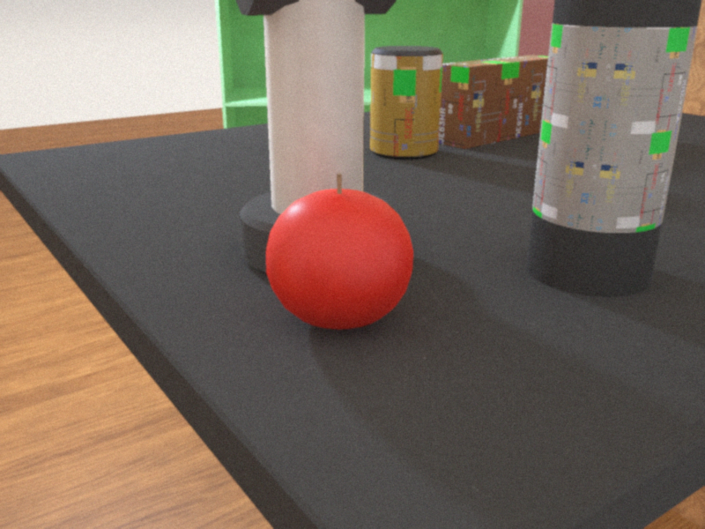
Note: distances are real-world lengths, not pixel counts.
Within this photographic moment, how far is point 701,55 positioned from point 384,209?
88.1 centimetres

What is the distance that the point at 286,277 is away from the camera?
33.6 centimetres

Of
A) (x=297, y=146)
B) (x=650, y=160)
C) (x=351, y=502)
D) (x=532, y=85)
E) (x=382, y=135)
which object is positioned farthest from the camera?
(x=532, y=85)

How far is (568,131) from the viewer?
1.257 ft

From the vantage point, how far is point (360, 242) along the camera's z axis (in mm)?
328

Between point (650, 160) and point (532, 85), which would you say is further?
point (532, 85)

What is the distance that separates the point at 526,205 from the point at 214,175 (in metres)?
0.295

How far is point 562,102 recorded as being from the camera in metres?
0.383

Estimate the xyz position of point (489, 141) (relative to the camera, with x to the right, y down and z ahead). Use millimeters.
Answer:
(159, -142, 797)

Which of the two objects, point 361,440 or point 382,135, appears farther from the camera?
point 382,135

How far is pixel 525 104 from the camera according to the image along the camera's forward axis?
82.3 centimetres

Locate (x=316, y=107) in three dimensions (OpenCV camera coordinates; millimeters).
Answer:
(-21, -92, 402)

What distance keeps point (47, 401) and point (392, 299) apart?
4.652 ft

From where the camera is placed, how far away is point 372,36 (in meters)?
2.145

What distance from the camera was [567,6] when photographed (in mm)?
368

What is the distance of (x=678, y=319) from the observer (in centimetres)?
37.8

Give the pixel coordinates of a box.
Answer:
(491,100)

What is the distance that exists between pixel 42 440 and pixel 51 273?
94.3cm
